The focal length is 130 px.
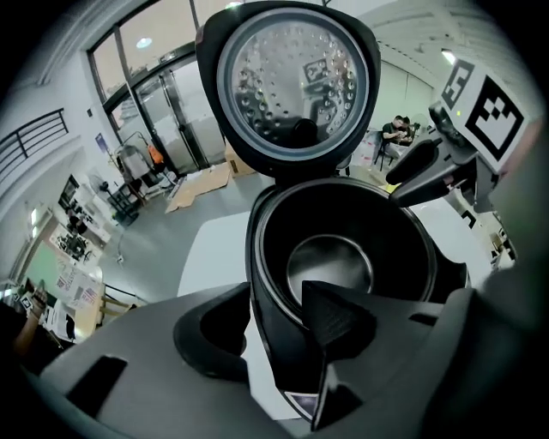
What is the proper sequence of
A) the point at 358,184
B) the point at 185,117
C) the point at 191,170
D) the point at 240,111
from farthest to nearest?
the point at 191,170 → the point at 185,117 → the point at 358,184 → the point at 240,111

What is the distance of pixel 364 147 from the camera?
1.930 m

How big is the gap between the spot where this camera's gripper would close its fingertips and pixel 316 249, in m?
0.188

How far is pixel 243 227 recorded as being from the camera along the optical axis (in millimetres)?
423

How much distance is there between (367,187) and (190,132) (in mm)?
3280

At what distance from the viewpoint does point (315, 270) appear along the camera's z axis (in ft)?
0.828

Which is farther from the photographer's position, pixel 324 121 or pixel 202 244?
pixel 202 244

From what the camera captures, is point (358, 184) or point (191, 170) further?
point (191, 170)

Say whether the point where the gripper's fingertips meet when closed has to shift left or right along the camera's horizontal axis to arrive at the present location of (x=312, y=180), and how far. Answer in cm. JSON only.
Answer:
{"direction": "right", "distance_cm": 5.8}

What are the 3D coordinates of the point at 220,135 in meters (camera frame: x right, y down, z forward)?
(-1.203, -1.806, 2.387)

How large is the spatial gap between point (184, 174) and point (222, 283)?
135.98 inches

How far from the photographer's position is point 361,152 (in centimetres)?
199.8

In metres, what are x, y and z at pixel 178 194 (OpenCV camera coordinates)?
(-1.977, -0.496, 2.261)

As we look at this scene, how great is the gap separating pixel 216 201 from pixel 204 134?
1.709 m

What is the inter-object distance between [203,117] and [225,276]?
3088mm

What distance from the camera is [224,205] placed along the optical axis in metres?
1.799

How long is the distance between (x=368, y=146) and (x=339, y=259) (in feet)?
8.898

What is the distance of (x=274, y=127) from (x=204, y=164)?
3.246m

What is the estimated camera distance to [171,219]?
1.807 m

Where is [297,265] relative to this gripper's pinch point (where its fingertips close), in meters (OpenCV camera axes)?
(0.037, 0.045, 0.150)

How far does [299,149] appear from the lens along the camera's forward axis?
0.208 metres

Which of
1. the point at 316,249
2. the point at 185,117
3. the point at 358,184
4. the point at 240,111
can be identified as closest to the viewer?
the point at 240,111

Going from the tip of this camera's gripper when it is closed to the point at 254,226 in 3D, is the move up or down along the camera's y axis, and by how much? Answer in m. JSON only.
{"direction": "up", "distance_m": 0.041}

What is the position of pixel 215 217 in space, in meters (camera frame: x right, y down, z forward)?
(-0.815, -0.014, 1.666)

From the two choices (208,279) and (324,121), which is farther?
(208,279)

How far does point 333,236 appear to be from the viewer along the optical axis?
28.6cm

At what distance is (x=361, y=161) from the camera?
83.30 inches
